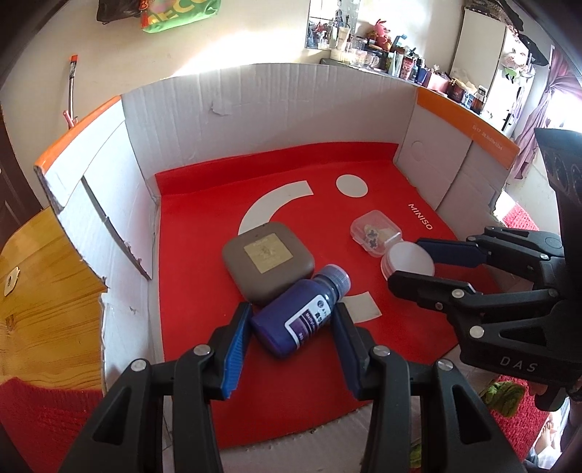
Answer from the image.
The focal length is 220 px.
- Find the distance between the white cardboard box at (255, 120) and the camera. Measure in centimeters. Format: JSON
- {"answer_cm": 16.6}
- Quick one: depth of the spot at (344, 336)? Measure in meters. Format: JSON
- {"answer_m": 0.085}
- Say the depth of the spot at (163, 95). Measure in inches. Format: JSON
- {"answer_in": 4.5}
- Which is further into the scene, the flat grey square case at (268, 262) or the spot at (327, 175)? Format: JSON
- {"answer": "spot at (327, 175)"}
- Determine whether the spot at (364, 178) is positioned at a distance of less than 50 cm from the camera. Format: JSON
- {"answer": true}
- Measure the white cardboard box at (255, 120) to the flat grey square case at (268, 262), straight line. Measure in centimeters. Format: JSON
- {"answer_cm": 12.5}
